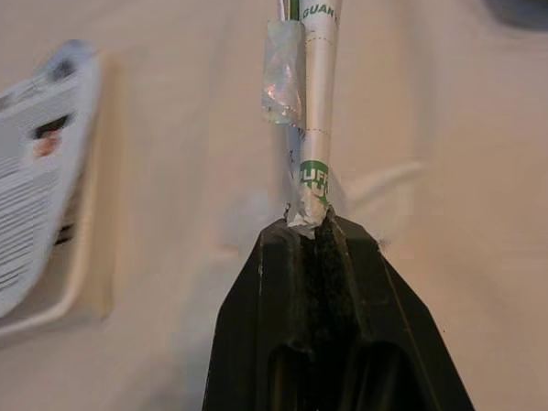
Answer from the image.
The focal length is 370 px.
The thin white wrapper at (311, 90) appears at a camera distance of 9.0cm.
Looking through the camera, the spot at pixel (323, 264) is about 7.4cm away.
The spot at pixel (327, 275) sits 7.1cm from the camera.
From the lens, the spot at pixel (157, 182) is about 20.1cm away.
